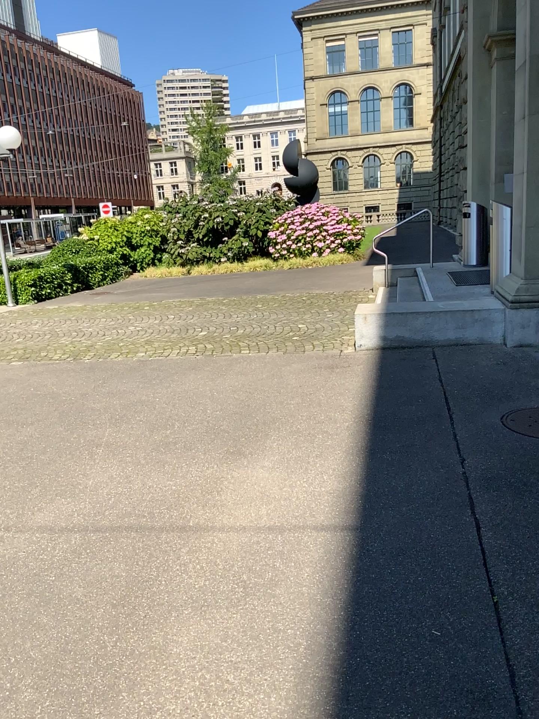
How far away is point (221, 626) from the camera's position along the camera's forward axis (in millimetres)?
2293

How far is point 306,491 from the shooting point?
3.34m

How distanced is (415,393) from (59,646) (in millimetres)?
3308

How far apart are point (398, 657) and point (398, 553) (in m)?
0.63

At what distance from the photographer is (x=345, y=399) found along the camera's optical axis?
15.8ft

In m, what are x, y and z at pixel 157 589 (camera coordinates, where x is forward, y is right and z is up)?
(2.54, -0.47, -1.01)

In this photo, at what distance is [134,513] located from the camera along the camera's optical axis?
3213 millimetres

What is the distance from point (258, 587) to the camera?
8.26ft

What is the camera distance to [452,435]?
3.92 m

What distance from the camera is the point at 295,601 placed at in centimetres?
240

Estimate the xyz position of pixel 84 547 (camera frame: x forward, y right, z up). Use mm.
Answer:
(2918, -899, -958)

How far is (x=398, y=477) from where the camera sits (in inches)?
134

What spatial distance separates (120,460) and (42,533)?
90 cm

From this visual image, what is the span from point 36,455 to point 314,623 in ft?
8.38

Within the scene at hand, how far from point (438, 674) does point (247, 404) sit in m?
3.10

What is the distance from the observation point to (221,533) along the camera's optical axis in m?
2.98

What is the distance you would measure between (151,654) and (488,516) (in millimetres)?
1694

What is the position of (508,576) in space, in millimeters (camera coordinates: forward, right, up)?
(2447, 983, -918)
